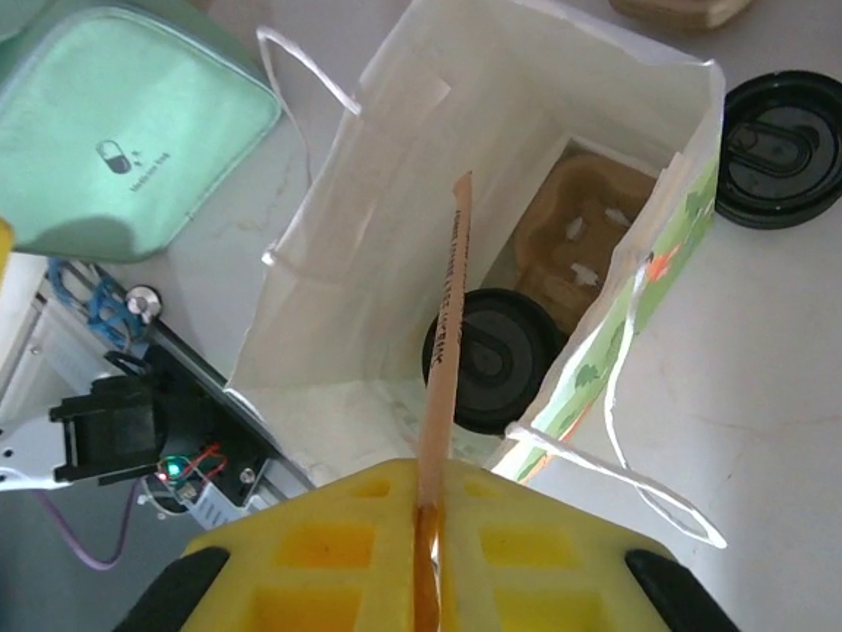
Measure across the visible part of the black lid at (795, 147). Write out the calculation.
Actual size ≈ 9.2 cm
Edge pixels: (788, 226), (802, 72)
Size in pixels = √((802 - 788)² + (226 - 72)²) = 155 px
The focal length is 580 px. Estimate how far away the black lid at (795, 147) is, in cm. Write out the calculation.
Distance from the camera = focal length · actual size / size in pixels = 580 · 9.2 / 155 = 34.4 cm
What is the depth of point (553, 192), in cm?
41.8
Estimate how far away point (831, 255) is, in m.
0.38
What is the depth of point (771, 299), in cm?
39.1
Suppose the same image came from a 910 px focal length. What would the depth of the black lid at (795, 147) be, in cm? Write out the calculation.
Distance from the camera = focal length · actual size / size in pixels = 910 · 9.2 / 155 = 54.0 cm
